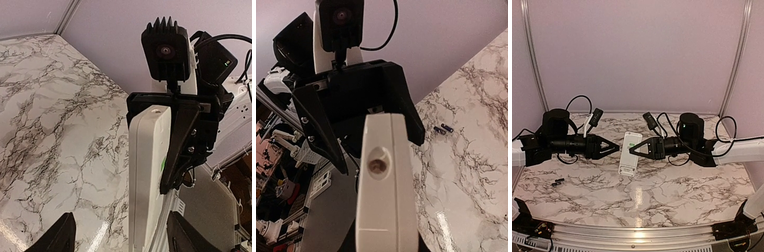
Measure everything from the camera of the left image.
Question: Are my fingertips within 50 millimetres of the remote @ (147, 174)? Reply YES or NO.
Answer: YES

